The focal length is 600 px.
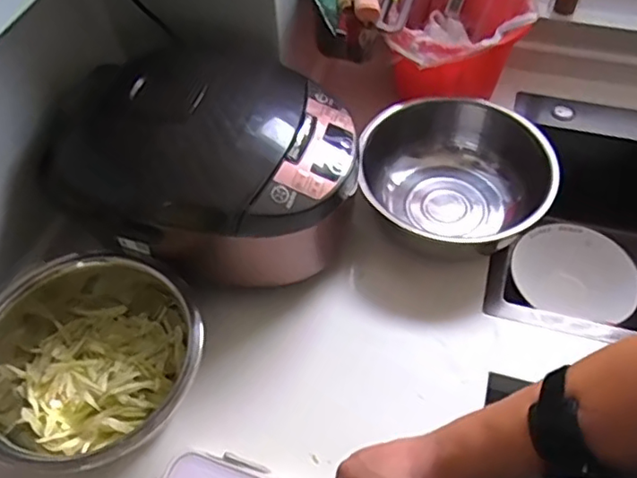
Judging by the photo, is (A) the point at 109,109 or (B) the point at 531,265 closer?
(A) the point at 109,109

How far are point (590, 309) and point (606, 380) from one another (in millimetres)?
688

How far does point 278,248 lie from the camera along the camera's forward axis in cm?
75.8

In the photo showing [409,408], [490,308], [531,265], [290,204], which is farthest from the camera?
[531,265]

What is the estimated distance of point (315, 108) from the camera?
71.5cm

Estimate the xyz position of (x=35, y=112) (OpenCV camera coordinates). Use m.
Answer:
(-0.389, -0.174, 0.826)

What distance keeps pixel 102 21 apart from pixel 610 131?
81.7 cm

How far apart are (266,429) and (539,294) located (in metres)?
0.620

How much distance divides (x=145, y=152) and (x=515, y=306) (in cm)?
50.1

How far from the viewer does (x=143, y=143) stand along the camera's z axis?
644 millimetres

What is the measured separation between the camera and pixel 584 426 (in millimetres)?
421

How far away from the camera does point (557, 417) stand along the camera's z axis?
431 millimetres

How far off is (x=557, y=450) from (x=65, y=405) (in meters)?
0.525

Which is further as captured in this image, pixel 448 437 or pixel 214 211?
pixel 214 211

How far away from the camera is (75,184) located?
67.1 cm

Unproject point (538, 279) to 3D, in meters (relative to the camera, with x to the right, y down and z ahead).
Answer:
(0.395, 0.072, 1.074)

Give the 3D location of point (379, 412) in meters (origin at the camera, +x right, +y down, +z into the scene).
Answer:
(0.073, 0.206, 0.714)

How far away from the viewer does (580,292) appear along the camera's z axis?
3.430 ft

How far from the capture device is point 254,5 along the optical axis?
2.519 ft

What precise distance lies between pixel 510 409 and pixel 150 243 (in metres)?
0.425

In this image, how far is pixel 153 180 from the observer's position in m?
0.644

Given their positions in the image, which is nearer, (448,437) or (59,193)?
(448,437)

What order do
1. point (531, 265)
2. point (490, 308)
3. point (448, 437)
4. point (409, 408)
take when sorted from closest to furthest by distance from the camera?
point (448, 437), point (409, 408), point (490, 308), point (531, 265)
